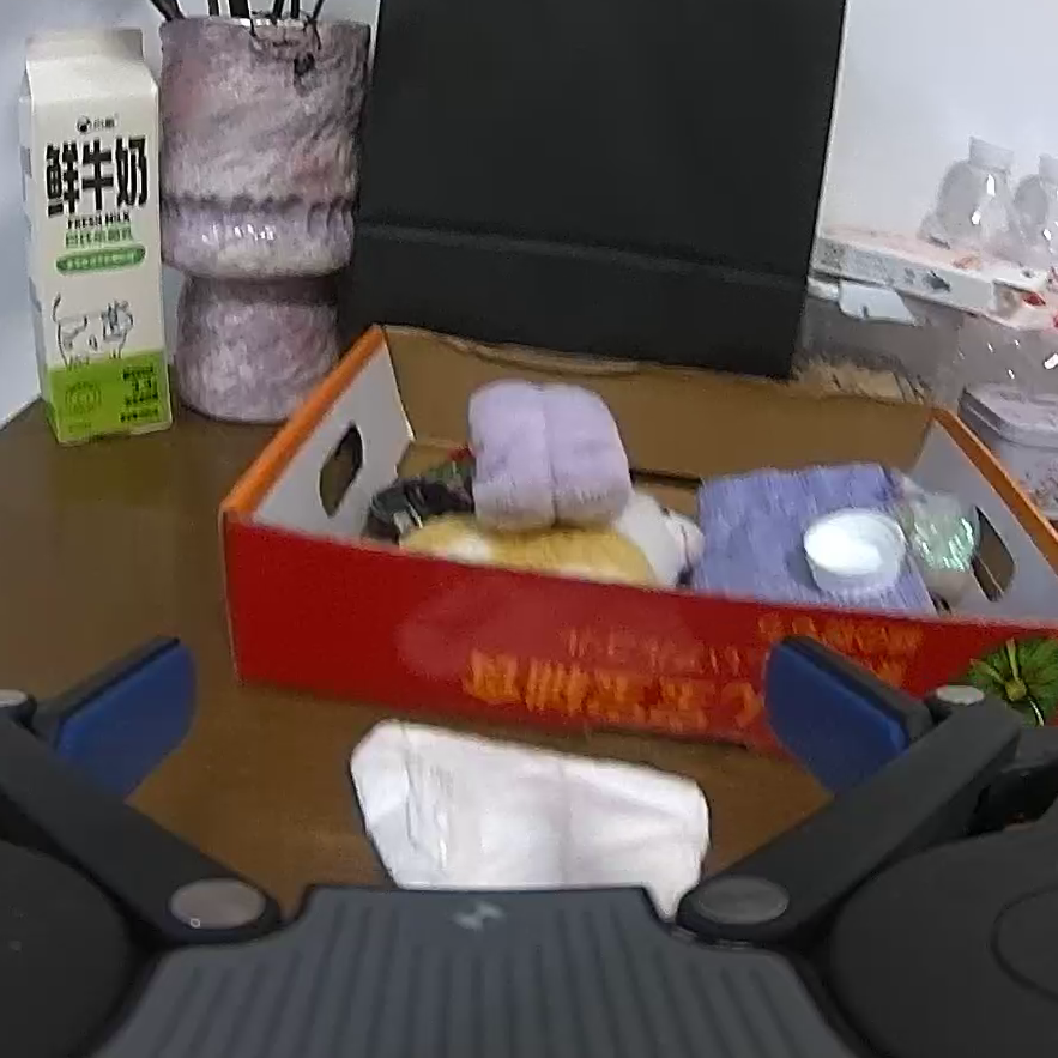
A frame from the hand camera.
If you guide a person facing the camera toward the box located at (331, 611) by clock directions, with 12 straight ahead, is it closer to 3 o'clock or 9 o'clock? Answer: 3 o'clock
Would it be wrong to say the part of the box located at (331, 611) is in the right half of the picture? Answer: yes
